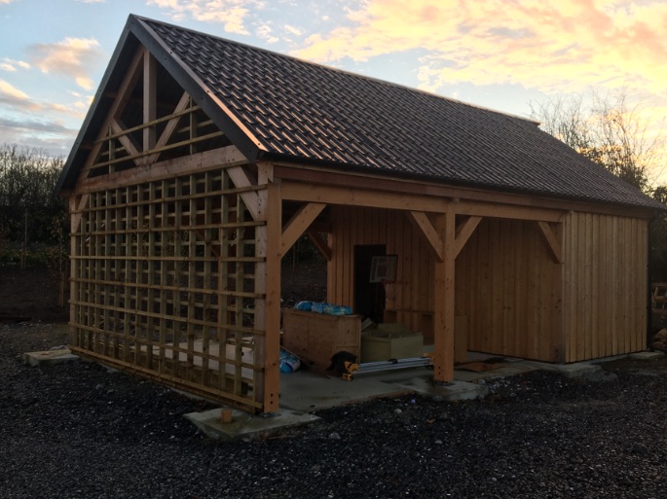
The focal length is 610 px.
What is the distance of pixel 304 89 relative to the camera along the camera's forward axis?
903 centimetres

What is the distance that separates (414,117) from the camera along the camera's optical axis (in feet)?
34.5

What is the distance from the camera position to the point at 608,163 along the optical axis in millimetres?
22196

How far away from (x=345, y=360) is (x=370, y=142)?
2.98 metres

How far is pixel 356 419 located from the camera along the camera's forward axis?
252 inches

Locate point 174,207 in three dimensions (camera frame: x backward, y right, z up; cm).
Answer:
(-820, -214, 56)

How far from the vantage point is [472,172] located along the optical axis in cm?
849

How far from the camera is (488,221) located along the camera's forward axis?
1102 cm

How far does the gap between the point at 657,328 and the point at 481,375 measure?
6817 mm

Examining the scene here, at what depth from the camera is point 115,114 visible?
9.33m

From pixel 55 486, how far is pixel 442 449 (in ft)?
10.7

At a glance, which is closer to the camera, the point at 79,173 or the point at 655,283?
the point at 79,173

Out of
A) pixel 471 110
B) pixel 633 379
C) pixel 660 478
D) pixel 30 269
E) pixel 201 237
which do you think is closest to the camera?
pixel 660 478

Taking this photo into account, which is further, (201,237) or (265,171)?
(201,237)

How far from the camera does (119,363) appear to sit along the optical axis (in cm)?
905

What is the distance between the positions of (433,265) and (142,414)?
241 inches

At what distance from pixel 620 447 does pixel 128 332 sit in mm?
6599

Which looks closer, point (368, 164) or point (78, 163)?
point (368, 164)

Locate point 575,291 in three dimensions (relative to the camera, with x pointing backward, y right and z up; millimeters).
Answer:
(-10196, 4100, -708)

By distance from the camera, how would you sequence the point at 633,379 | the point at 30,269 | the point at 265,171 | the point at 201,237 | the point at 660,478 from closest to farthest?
the point at 660,478 < the point at 265,171 < the point at 633,379 < the point at 201,237 < the point at 30,269

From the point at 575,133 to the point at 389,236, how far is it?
15827 millimetres

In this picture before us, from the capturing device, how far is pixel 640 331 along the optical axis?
464 inches

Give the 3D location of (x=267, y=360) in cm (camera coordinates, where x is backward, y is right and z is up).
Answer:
(-623, -68, -114)
